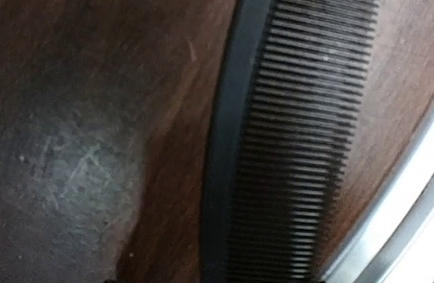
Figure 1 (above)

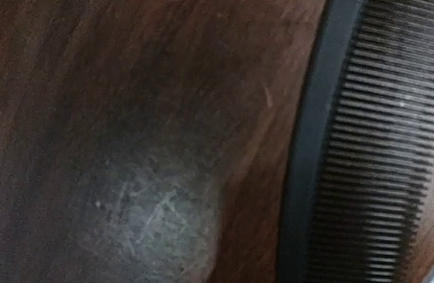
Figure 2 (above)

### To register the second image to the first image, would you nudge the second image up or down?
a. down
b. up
b

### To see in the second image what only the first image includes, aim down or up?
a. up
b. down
b

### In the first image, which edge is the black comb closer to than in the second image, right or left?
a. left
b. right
a

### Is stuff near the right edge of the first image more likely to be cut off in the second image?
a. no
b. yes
b

